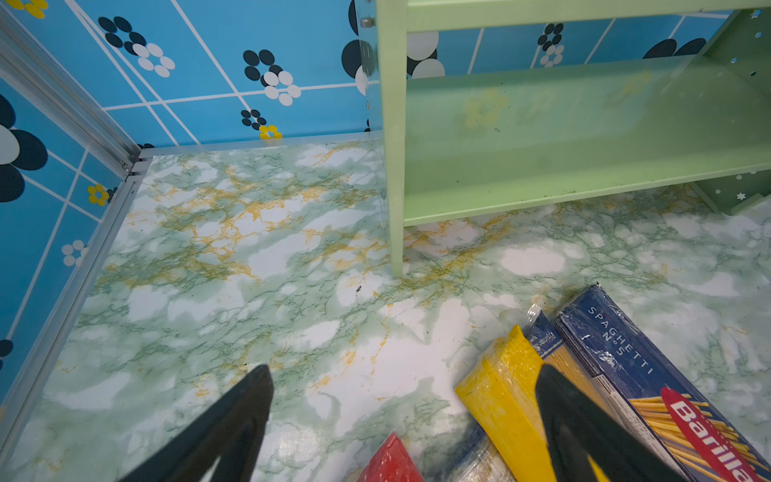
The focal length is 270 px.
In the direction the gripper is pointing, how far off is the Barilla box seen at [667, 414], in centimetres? 7.9 cm.
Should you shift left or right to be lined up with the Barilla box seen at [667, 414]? Right.
